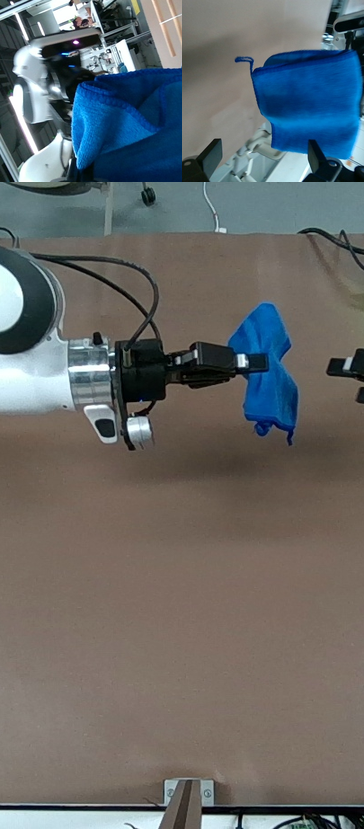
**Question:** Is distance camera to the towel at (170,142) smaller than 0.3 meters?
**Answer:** Yes.

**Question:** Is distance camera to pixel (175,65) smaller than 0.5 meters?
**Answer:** No.

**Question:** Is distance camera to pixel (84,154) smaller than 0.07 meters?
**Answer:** No.

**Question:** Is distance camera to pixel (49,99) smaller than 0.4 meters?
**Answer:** Yes.

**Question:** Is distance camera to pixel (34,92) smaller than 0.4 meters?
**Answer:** Yes.

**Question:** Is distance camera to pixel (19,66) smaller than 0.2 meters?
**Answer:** No.

